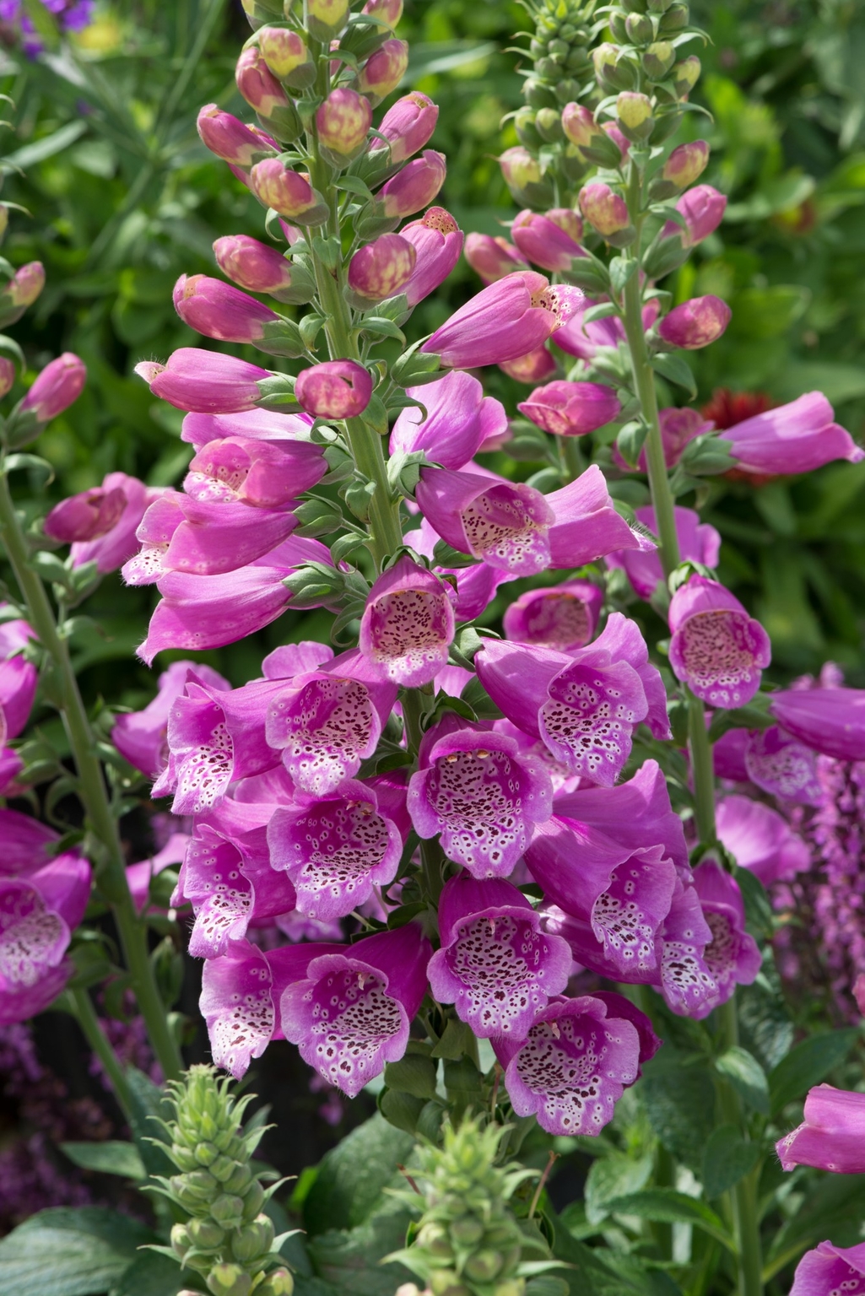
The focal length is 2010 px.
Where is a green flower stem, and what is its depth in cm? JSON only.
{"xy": [647, 396], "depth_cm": 71.6}
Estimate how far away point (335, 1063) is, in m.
0.566
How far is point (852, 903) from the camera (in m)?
0.804
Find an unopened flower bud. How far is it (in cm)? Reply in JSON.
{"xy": [232, 137], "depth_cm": 59.8}
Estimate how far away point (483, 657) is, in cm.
60.7
